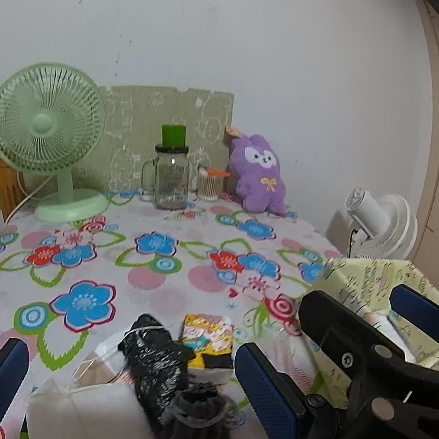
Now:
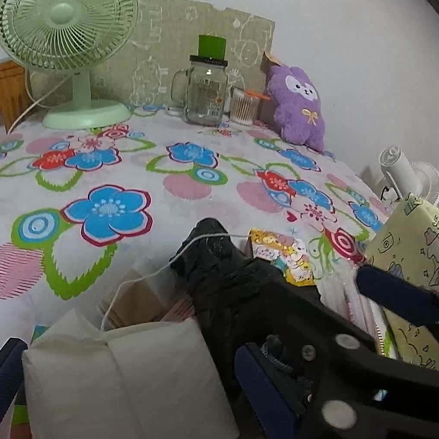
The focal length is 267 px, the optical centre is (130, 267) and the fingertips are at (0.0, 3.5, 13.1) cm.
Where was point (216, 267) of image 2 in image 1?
[143, 350]
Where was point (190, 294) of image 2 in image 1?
[131, 367]
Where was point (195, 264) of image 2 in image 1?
[130, 348]
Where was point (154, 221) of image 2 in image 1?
[117, 311]
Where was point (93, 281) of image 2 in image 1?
[71, 358]
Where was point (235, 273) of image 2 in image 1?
[156, 353]
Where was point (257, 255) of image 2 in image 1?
[185, 335]
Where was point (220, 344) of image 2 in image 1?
[147, 397]
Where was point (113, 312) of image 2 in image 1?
[81, 379]
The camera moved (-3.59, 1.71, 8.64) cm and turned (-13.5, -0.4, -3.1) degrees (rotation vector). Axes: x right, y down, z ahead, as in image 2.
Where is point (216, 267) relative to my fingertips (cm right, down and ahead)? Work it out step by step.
Match in image 1: (143, 350)
Lens distortion: small
Without the rotation = (143, 350) rotated by (13.5, 0.4, 3.1) degrees = (142, 285)
Shift in x = 142 − 216 = -74 px
Pixels from centre = 142 − 130 = 12 px
Depth = (focal length × move right − pixels from centre × move ahead) / shift = (267 × (-3.59) − 12 × 8.64) / (-74) = (-958.53 − 103.68) / (-74) = -1062.21 / (-74) = 14.4 cm
Right of the camera ≈ 4.8 cm
Down from the camera ≈ 0.0 cm
Offset = (right, down, depth) − fingertips = (4.8, 0.0, 14.4) − (0.0, 3.5, 13.1) = (4.8, -3.5, 1.3) cm
Between the fingers? no
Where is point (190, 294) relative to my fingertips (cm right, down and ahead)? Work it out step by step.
Match in image 1: (131, 367)
Lens distortion: small
Without the rotation = (131, 367) rotated by (13.5, 0.4, 3.1) degrees = (129, 300)
Shift in x = 129 − 190 = -61 px
Pixels from centre = 129 − 130 = -1 px
Depth = (focal length × move right − pixels from centre × move ahead) / shift = (267 × (-3.59) − (-1) × 8.64) / (-61) = (-958.53 − (-8.64)) / (-61) = -949.89 / (-61) = 15.6 cm
Right of the camera = (x − centre x) × depth / focal length = (190 − 130) × 15.6 / 267 = 3.5 cm
Down from the camera = (y − centre y) × depth / focal length = (294 − 267) × 15.6 / 267 = 1.6 cm
Offset = (right, down, depth) − fingertips = (3.5, 1.6, 15.6) − (0.0, 3.5, 13.1) = (3.5, -1.9, 2.5) cm
Between the fingers? no
